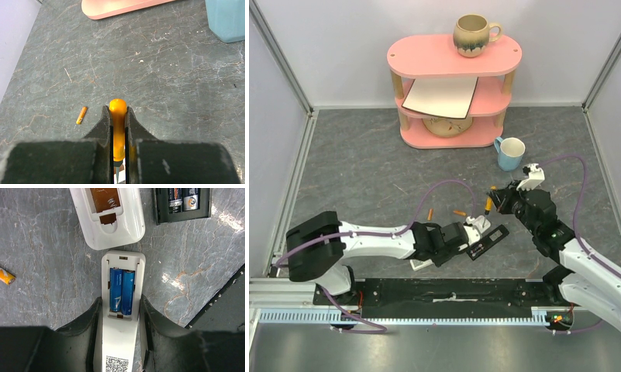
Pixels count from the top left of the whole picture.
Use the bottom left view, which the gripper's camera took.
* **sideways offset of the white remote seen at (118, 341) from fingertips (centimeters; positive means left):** 0.4
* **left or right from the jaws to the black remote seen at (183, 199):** right
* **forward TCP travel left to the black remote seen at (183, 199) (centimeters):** 3.0
